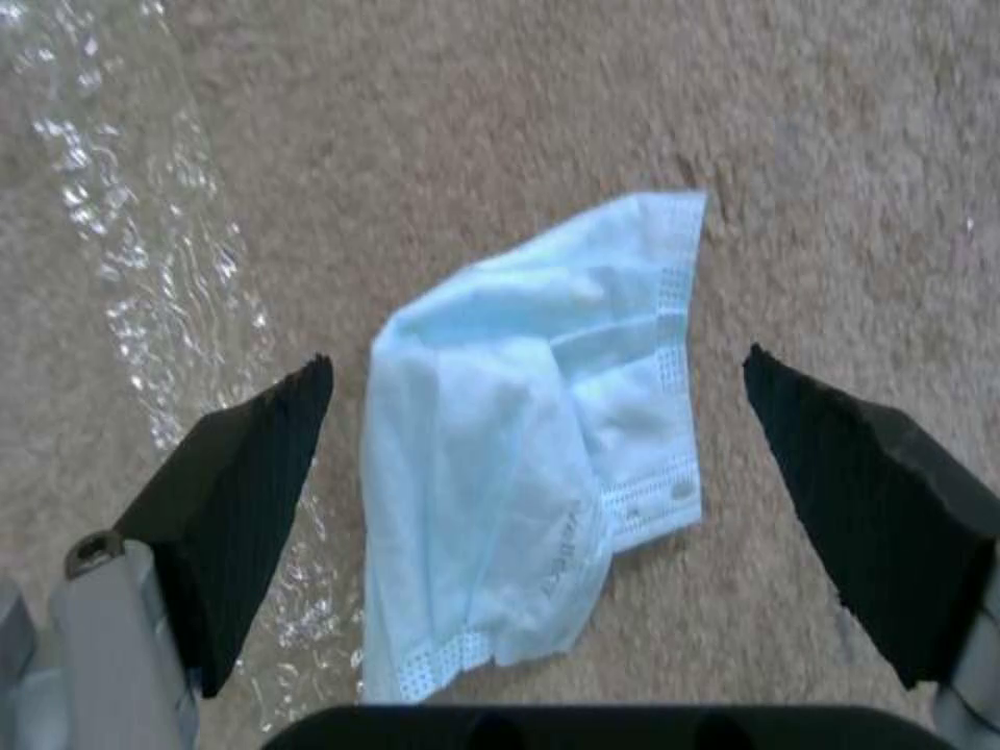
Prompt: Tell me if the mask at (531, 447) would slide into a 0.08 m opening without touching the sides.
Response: No.

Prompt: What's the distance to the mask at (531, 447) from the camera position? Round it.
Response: Roughly 6 in.

